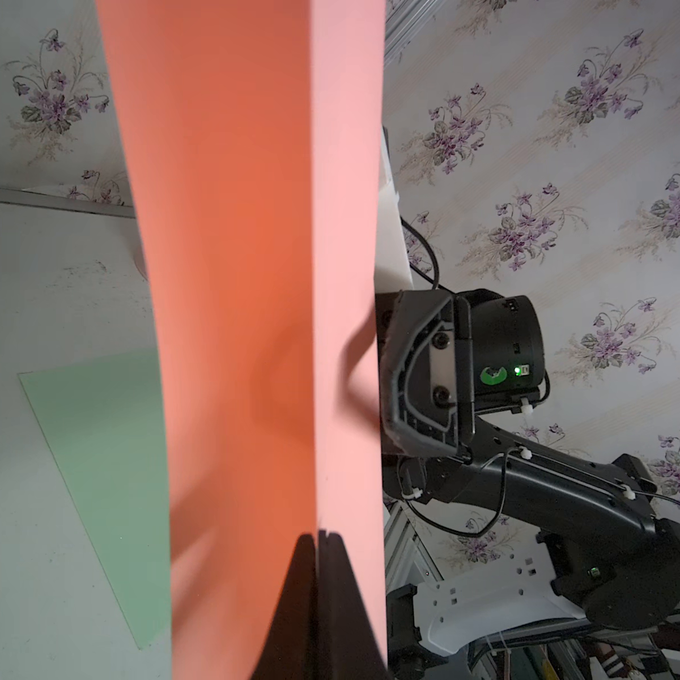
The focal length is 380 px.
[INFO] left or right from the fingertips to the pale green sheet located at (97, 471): left
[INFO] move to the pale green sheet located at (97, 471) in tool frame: 0.253 m left, then 0.234 m down, then 0.256 m forward
